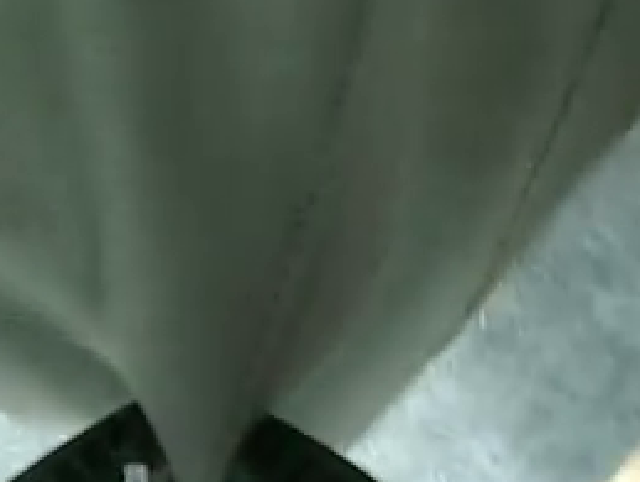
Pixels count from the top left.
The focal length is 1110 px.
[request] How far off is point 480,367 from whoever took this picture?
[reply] The depth is 20.1 centimeters.
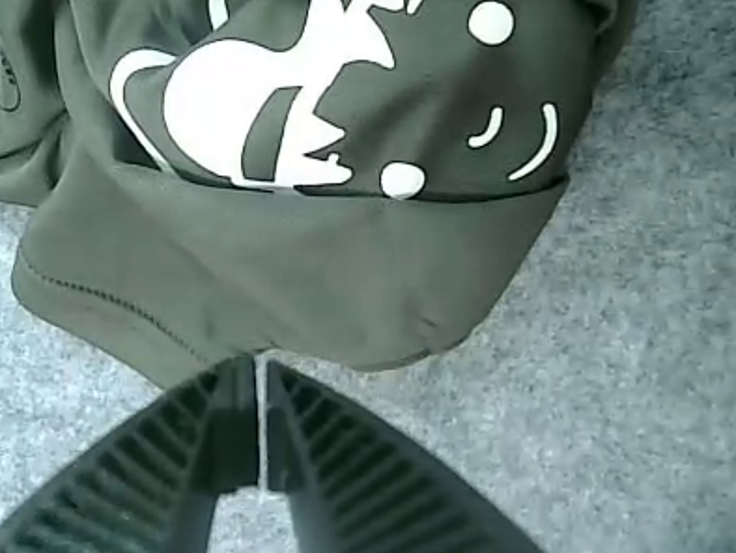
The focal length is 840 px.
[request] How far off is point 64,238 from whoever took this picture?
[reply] The depth is 22.9 centimeters.
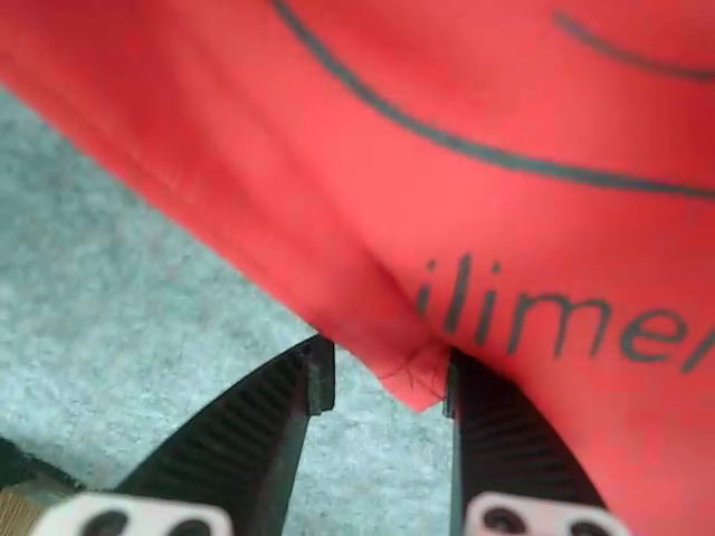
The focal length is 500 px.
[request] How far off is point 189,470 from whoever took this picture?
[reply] The depth is 8.4 centimeters.
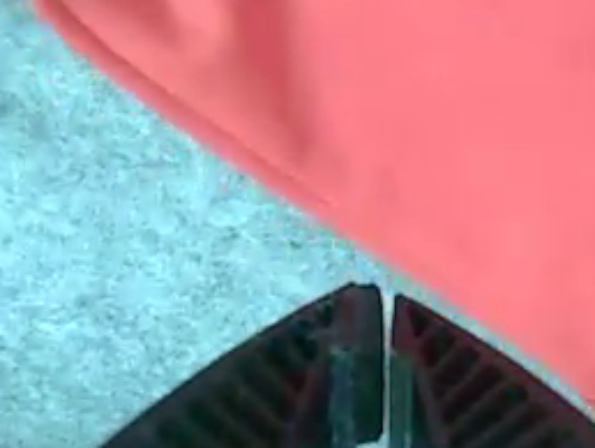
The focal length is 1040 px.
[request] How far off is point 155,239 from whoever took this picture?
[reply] The depth is 21.2 centimeters.
